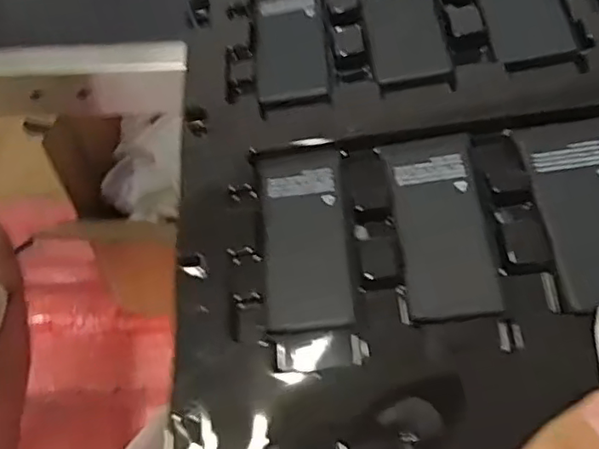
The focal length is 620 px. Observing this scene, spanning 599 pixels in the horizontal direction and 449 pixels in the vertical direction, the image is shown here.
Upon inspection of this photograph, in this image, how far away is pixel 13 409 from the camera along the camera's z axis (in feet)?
2.25

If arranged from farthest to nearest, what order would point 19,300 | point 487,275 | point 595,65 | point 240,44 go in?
point 19,300, point 240,44, point 595,65, point 487,275

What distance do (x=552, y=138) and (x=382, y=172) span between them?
72mm

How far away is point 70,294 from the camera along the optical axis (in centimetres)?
116.4

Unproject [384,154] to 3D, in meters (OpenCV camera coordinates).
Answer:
(0.036, -0.031, 0.264)

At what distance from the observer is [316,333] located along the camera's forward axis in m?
0.24

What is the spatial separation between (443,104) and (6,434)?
24.31 inches

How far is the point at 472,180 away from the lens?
252 millimetres

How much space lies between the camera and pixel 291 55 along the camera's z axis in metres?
0.29

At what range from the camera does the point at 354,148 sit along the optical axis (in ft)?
0.88

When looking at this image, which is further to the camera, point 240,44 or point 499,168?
point 240,44

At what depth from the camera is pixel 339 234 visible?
0.25m

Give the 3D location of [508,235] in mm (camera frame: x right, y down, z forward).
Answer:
(81, 4, 243)

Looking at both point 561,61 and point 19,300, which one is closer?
point 561,61

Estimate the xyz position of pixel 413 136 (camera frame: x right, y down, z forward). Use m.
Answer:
(0.049, -0.039, 0.267)

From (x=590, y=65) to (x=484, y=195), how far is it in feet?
0.26

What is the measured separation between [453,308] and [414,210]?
0.04m

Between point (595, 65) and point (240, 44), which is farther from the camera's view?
point (240, 44)

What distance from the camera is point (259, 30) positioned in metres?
0.30

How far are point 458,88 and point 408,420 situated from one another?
5.65 inches

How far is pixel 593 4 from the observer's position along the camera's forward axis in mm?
275

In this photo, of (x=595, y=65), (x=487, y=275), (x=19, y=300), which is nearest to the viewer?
(x=487, y=275)

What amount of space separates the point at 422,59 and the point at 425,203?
0.07 m
